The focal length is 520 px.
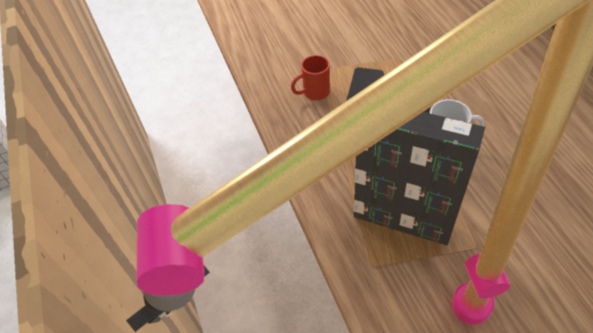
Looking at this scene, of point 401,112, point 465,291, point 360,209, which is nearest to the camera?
point 401,112

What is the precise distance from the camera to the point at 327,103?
1.244 meters

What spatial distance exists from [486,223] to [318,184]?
351 millimetres

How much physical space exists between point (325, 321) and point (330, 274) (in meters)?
0.663

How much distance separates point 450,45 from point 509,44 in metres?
0.043

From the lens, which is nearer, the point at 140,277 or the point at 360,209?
the point at 140,277

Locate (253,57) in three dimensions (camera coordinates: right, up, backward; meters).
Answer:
(-0.111, 0.287, -1.367)

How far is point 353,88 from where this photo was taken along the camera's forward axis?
125.4 centimetres

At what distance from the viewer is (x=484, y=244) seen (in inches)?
28.63

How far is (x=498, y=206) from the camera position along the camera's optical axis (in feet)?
2.093

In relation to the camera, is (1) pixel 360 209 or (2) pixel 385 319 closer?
(2) pixel 385 319

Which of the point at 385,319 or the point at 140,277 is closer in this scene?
the point at 140,277

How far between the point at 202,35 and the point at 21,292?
2151mm

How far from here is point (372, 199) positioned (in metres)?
0.962

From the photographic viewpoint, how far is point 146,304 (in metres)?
0.554

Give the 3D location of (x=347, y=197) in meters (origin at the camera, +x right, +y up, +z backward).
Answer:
(0.107, -0.065, -1.073)

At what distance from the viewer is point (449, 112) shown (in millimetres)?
1108

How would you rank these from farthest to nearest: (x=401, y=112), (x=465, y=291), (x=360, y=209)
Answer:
1. (x=360, y=209)
2. (x=465, y=291)
3. (x=401, y=112)

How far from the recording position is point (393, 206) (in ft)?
3.126

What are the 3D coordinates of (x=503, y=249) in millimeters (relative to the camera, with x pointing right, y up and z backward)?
(285, -115, -694)

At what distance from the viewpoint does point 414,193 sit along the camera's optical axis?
896 millimetres

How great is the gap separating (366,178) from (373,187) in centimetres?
2.6

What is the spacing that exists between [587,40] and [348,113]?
207 millimetres
